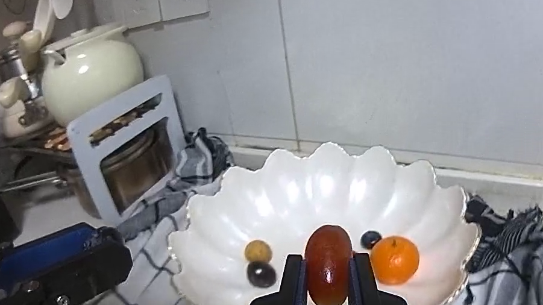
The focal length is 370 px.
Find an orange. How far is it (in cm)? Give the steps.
Pixel: (393, 254)
Edges: (394, 235), (394, 284)
Apparent span = 284 − 235 = 49 px
Actual span ≈ 4.5 cm
Distance = focal length × actual span ÷ apparent span = 370 × 4.5 ÷ 49 = 34.0 cm
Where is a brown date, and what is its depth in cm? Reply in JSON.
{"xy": [329, 246], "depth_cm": 12.3}
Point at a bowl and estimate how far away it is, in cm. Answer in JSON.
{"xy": [279, 202], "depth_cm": 42.8}
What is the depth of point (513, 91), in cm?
36.0
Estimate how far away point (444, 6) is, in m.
0.345
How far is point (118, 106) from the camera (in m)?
0.411
